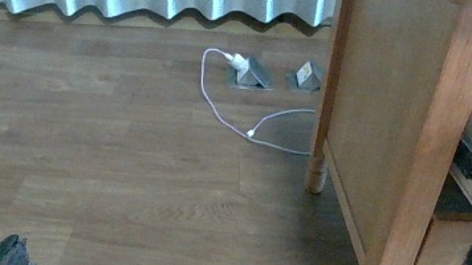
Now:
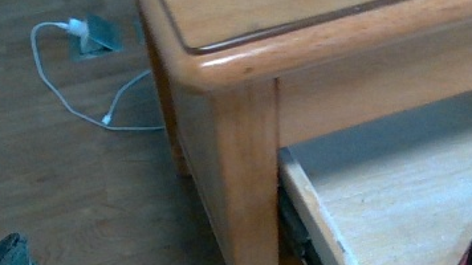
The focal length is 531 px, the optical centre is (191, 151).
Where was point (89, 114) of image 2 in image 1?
[235, 126]
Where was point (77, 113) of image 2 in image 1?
[225, 122]
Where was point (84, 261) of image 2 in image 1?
[210, 227]
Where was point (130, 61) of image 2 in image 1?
[278, 100]
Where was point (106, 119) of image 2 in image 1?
[250, 133]
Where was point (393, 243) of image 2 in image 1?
out of view
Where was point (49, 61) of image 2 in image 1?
[207, 81]
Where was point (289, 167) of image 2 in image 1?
out of view
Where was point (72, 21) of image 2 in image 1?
[236, 56]
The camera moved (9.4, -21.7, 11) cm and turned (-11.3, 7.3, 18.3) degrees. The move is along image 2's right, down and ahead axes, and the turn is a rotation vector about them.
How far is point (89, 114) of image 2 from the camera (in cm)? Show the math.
Same point in image 1: (235, 126)
Lens distortion: small
Without the rotation = (235, 126) rotated by (11.3, -7.3, -18.3) degrees = (141, 18)
Shift in y = 18 - 114 = -96 px
Pixels from centre = 18 - 151 = -133 px
Depth = (focal length * move down - pixels from centre * move ahead) / shift = (531 * (-21.7) - (-133) * 11) / (-96) = (-11522.7 - (-1463)) / (-96) = -10059.7 / (-96) = 104.8 cm
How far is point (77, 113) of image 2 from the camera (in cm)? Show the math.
Same point in image 1: (225, 122)
Lens distortion: small
Without the rotation = (225, 122) rotated by (11.3, -7.3, -18.3) degrees = (130, 17)
Shift in y = 17 - 113 = -96 px
Pixels from centre = 17 - 151 = -134 px
Depth = (focal length * move down - pixels from centre * move ahead) / shift = (531 * (-21.7) - (-134) * 11) / (-96) = (-11522.7 - (-1474)) / (-96) = -10048.7 / (-96) = 104.7 cm
